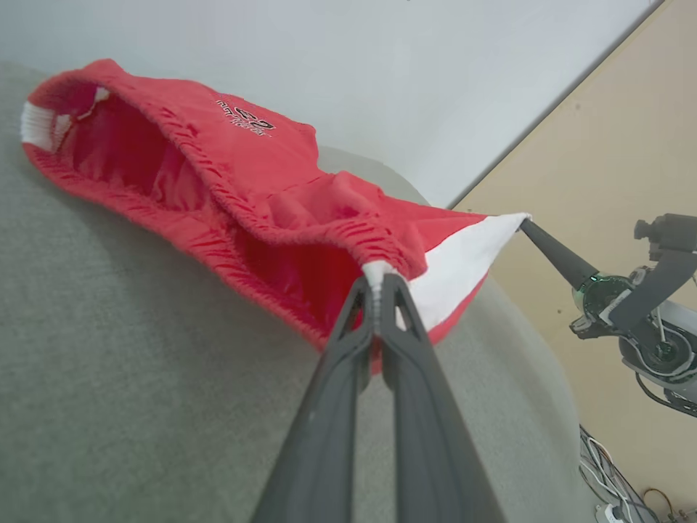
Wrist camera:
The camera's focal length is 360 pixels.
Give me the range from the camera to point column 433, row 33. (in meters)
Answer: Approximately 0.583m.
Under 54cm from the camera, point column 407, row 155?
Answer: nope
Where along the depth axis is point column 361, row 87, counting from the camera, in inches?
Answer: Roughly 23.1in from the viewpoint.
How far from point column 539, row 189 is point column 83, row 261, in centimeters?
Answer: The distance is about 110.3cm.
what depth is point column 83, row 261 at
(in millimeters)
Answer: 160mm, roughly.
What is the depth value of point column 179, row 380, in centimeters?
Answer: 14.8cm, roughly.
